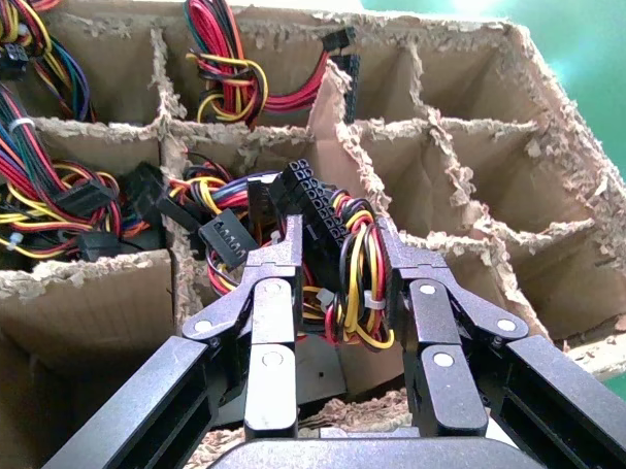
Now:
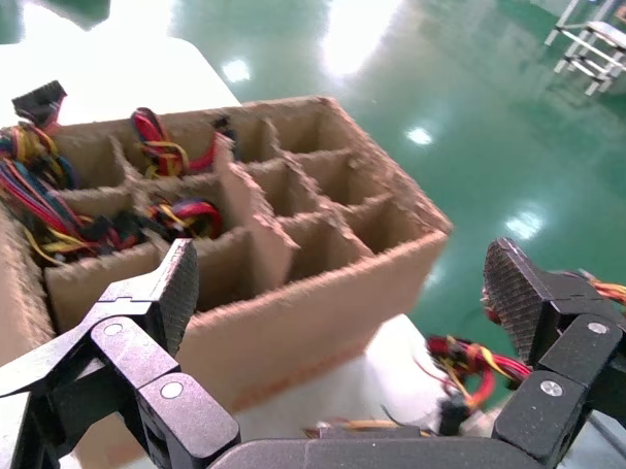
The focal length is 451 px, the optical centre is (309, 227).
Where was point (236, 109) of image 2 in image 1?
[366, 19]
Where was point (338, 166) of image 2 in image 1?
[507, 148]
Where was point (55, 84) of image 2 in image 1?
out of view
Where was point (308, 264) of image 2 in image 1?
hidden
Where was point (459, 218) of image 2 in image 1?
hidden
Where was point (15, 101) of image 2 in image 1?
out of view
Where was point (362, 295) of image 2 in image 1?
hidden
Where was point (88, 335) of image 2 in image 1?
on the gripper
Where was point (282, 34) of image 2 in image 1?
out of view
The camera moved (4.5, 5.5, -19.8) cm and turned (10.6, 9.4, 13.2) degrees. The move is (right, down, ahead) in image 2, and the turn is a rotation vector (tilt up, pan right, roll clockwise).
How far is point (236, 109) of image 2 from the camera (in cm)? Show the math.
Same point in image 1: (366, 19)
Lens distortion: small
Corrected for the turn = (366, 19) rotated by (-10.6, -9.4, -13.2) degrees = (254, 114)
Disparity in x = 254 − 236 = 18 px
Pixels from centre = 254 − 309 = -55 px
Depth = (focal length × move right − pixels from centre × move ahead) ÷ disparity = (451 × 4.5 − (-55) × (-19.8)) ÷ 18 = (2029.5 − 1089) ÷ 18 = 940.5 ÷ 18 = 52.2 cm
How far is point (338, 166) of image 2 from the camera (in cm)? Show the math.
Same point in image 1: (507, 148)
Lens distortion: small
Corrected for the turn = (507, 148) rotated by (-10.6, -9.4, -13.2) degrees = (409, 202)
Disparity in x = 409 − 338 = 71 px
Pixels from centre = 409 − 309 = 100 px
Depth = (focal length × move right − pixels from centre × move ahead) ÷ disparity = (451 × 4.5 − 100 × (-19.8)) ÷ 71 = (2029.5 − (-1980)) ÷ 71 = 4009.5 ÷ 71 = 56.5 cm
